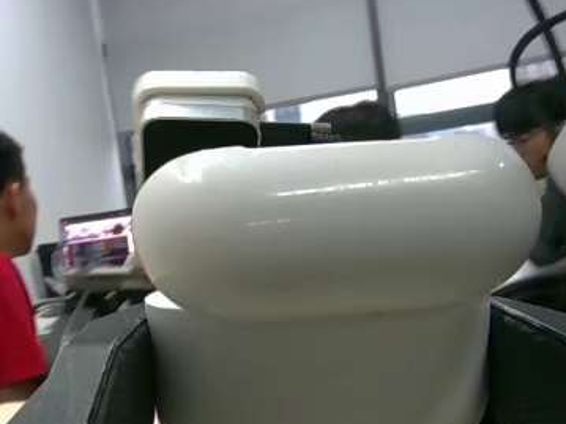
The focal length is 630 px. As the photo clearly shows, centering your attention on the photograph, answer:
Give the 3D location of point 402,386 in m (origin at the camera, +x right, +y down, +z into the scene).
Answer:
(0.017, 0.025, 0.088)

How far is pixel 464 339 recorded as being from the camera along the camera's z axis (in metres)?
0.088

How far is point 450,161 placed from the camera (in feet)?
0.267

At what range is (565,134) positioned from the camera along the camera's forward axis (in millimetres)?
348

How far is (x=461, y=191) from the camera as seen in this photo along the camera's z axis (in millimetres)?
79

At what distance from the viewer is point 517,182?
81 mm

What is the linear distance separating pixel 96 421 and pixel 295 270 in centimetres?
2.9

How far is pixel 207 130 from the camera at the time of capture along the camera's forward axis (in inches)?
7.69

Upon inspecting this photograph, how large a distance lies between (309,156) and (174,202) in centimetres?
1.9

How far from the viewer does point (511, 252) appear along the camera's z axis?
0.080 m

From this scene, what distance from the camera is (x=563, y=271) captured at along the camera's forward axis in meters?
0.364

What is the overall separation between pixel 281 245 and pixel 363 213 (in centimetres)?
1.1

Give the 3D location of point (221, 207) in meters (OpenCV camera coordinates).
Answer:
(-0.008, 0.000, 0.076)
